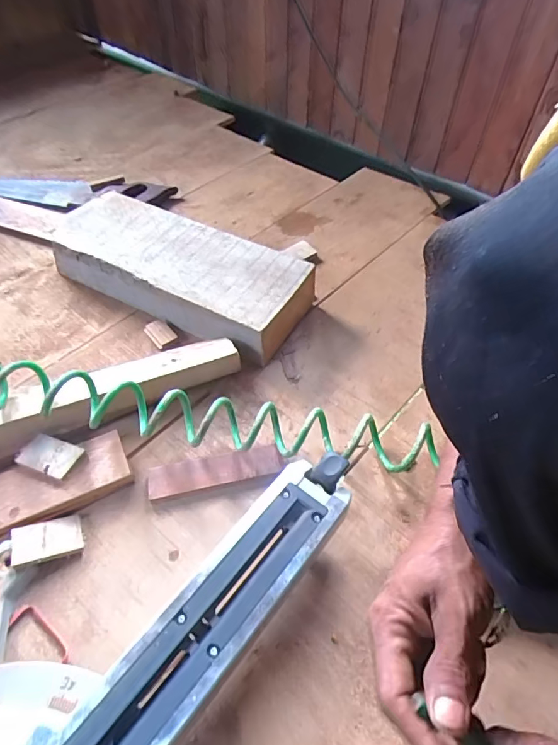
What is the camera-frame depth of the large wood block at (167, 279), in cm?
67.6
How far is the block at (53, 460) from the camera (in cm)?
49.7
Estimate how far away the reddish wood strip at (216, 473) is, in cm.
50.8
